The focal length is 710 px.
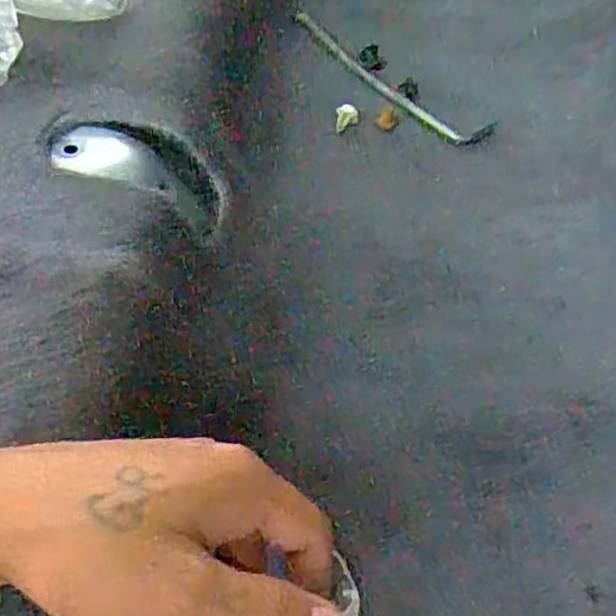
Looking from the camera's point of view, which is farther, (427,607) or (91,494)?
(427,607)

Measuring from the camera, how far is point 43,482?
21.2 cm

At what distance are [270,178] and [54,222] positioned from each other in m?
0.18

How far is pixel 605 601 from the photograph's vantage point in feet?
1.23

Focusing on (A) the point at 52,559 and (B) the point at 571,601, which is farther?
(B) the point at 571,601

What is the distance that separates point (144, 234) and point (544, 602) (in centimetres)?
27.8

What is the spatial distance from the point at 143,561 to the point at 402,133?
0.41 meters

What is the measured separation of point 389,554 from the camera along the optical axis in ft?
1.21

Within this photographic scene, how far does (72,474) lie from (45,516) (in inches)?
0.61

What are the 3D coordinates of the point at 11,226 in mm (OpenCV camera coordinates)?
(-149, -41, 348)

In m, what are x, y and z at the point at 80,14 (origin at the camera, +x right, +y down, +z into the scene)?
(-0.138, -0.178, 0.423)

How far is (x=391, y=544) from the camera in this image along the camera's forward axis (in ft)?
1.21

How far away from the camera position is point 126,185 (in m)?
0.38

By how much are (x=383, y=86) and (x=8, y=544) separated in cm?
45.6

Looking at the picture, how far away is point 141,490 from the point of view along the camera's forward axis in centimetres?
21.9

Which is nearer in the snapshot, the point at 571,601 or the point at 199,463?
the point at 199,463

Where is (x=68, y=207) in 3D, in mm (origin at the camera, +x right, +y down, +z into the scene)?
(-125, -53, 365)

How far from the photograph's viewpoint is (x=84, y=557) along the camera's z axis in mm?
206

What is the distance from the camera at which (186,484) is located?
226 mm

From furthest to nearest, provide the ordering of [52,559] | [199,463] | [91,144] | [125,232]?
[91,144], [125,232], [199,463], [52,559]

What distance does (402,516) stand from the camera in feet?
1.24

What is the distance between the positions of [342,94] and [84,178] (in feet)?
0.80

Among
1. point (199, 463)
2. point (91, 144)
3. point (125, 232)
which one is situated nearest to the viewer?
point (199, 463)
